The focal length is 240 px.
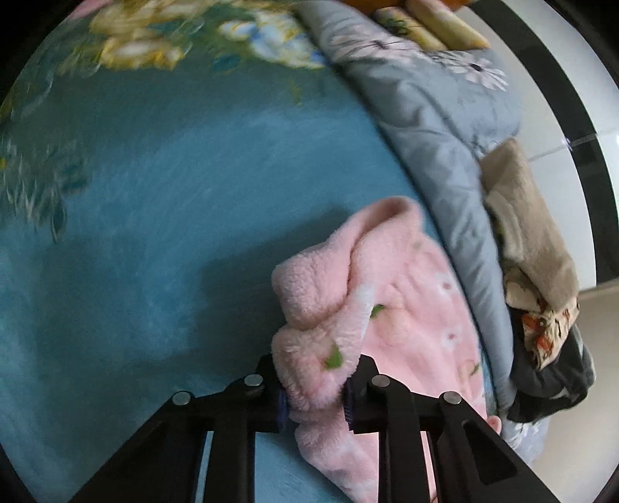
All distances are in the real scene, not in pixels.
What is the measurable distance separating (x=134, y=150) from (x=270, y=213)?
0.384 ft

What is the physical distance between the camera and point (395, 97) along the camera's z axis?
22.6cm

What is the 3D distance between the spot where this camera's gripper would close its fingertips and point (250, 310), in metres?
0.040

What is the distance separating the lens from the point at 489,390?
30.0cm

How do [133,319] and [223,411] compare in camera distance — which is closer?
[223,411]

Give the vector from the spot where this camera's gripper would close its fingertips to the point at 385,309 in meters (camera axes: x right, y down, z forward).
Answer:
(0.049, -0.005, 0.021)

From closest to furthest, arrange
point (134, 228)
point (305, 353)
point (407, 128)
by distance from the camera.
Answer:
1. point (305, 353)
2. point (134, 228)
3. point (407, 128)

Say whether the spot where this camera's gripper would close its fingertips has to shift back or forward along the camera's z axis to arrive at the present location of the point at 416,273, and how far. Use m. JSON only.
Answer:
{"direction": "forward", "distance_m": 0.036}

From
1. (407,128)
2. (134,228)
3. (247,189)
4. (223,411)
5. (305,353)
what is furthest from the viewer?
(407,128)

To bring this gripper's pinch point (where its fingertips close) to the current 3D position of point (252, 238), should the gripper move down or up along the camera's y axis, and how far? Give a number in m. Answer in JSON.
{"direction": "up", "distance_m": 0.052}

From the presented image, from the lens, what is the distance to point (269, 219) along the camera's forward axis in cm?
16.4

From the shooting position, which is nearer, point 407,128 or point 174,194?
point 174,194

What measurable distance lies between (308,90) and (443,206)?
0.712 ft

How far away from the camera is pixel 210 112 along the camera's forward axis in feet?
0.516

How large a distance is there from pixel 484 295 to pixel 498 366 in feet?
0.546

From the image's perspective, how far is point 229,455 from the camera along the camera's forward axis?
1.70 inches

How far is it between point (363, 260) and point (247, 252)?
76 millimetres

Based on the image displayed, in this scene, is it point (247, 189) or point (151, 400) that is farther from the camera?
point (247, 189)

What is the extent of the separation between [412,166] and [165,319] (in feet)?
0.941

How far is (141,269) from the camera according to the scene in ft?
0.367

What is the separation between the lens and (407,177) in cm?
27.4

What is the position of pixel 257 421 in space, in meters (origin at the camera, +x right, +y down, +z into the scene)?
(-0.017, 0.049, 0.062)

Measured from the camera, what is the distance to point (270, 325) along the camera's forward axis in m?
0.144

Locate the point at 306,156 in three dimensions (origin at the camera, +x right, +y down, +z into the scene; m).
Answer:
(-0.005, -0.097, 0.197)

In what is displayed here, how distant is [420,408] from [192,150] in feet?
0.653

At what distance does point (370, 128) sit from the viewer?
0.867 ft

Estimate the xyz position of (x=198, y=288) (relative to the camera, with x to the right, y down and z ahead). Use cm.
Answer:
(-6.7, 1.4, 12.8)
